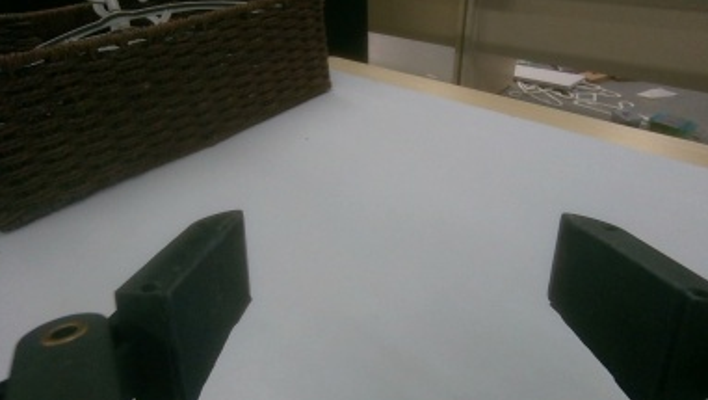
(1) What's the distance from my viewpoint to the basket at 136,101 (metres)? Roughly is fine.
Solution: 0.36 m.
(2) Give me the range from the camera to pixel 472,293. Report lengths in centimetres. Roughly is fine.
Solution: 25 cm.
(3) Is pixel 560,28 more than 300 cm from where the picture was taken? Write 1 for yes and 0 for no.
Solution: 0
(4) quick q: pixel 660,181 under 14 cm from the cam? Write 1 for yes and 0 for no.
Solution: 0
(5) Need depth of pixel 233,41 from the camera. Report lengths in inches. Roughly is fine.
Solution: 16 in.
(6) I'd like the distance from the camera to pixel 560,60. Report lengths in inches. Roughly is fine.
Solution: 62 in.
